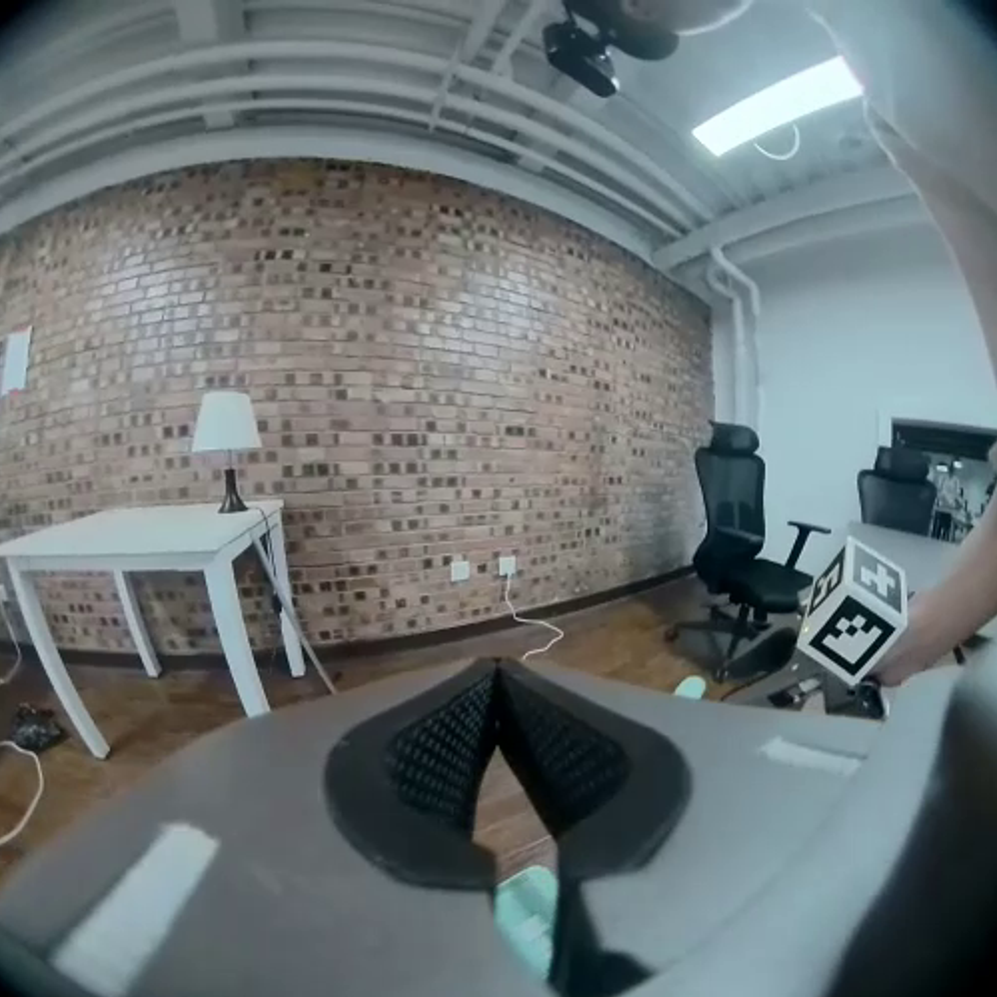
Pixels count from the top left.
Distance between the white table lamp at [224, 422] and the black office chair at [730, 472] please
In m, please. 2.114 m.
